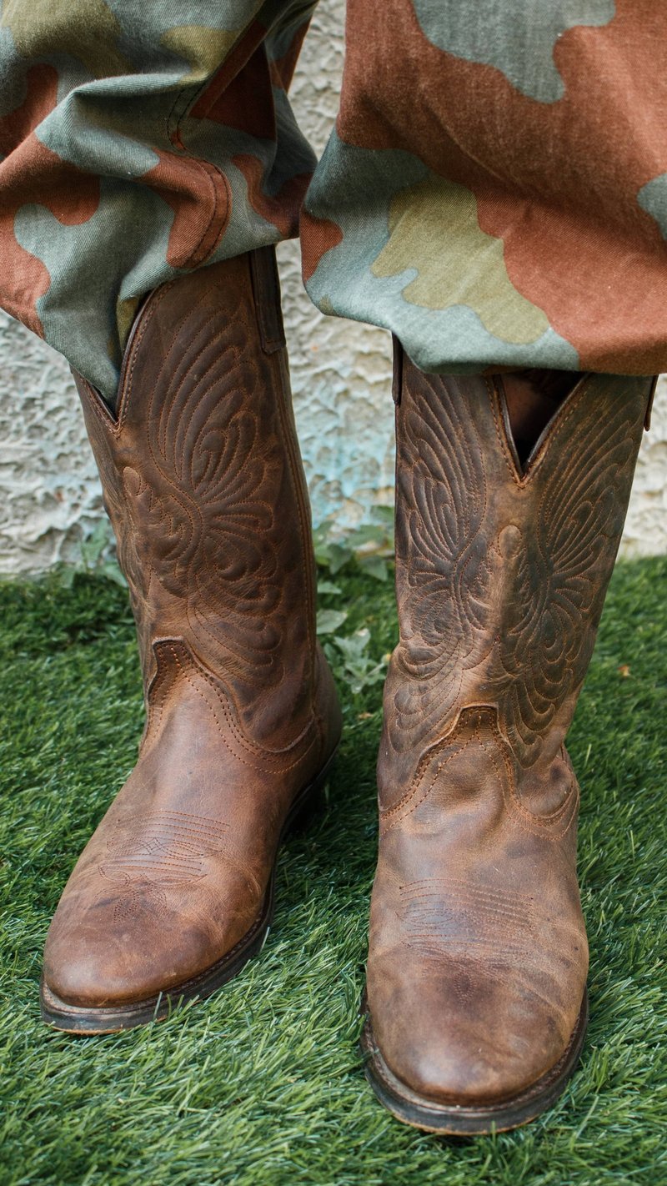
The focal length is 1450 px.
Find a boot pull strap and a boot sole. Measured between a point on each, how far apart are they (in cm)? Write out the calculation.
Boot pull strap: at (267, 298), depth ≈ 78.8 cm
Boot sole: at (198, 982), depth ≈ 72.6 cm
Gap in the image plane ≈ 35.5 cm
Depth gap = 78.8 − 72.6 = 6.2 cm
Straight-line distance = √(gap in the image plane² + depth gap²) = √(35.5² + 6.2²) = 36.0 cm
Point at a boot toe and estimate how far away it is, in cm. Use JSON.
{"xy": [467, 1040], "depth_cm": 65.4}
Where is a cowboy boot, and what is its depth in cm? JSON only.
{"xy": [487, 747], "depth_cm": 72.7}
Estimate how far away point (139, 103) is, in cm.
68.3
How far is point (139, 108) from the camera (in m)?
0.684
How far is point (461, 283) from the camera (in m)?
0.650
